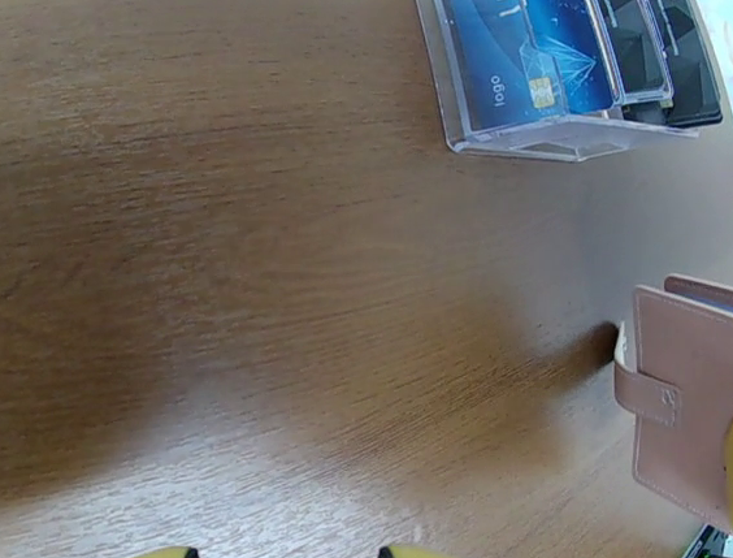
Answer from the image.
Question: What is the direct line distance between the spot at pixel column 215, row 394 and the spot at pixel column 654, row 14, in centimeters?
Answer: about 23.7 cm

Question: What is the direct line distance between the spot at pixel column 387, row 203 and the spot at pixel column 459, row 90, in centimeters?
Answer: about 5.6 cm

Question: What is the direct line distance between the spot at pixel column 65, row 161 and the spot at pixel column 224, row 554, in centimeters?
Answer: about 11.7 cm

Question: Taking the spot at pixel column 65, row 161 as the reference, how far behind it is the spot at pixel column 391, row 119 in depth, in centimeters?
Answer: about 5.9 cm

Question: Estimate depth: the spot at pixel column 654, row 14. I need it in centimeters.
Answer: about 19.8 cm

Question: please estimate depth for the spot at pixel column 459, row 90
I need it in centimeters.
Answer: about 19.4 cm

Question: Tell me the distance between the camera and the spot at pixel column 224, row 554. I need it in centimeters.
Answer: about 13.9 cm

Question: Find the depth of the spot at pixel column 387, row 203. I need it in centimeters.
Answer: about 17.7 cm

